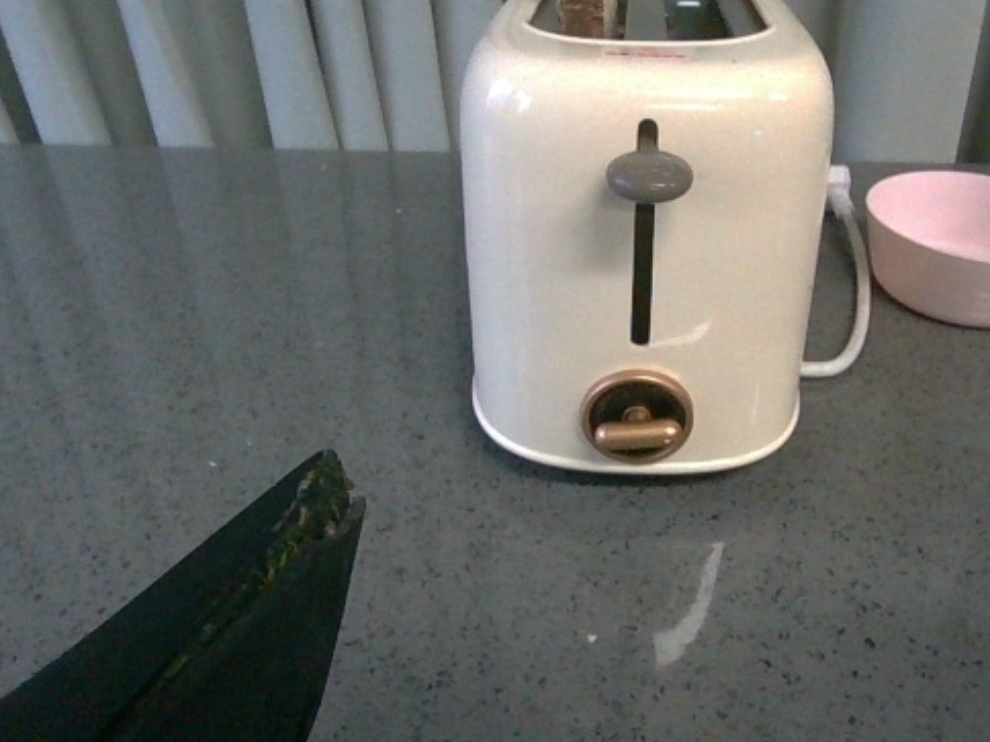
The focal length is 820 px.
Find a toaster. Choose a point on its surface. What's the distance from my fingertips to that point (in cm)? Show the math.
Where the fingertips would meet: at (674, 462), depth ~ 10.2 cm
Toaster: at (647, 166), depth ~ 22.4 cm
Forward = object depth - fingertip depth = 22.4 - 10.2 = 12.2 cm
Right of the fingertips ~ 0.3 cm
Down from the fingertips ~ -5.5 cm
Total distance = sqrt(forward**2 + right**2 + down**2) = sqrt(12.2**2 + 0.3**2 + (-5.5)**2) = 13.4 cm
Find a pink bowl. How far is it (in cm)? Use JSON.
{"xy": [974, 272], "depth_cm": 39.5}
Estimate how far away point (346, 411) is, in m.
0.356
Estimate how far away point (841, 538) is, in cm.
29.5
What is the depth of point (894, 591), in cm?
27.4
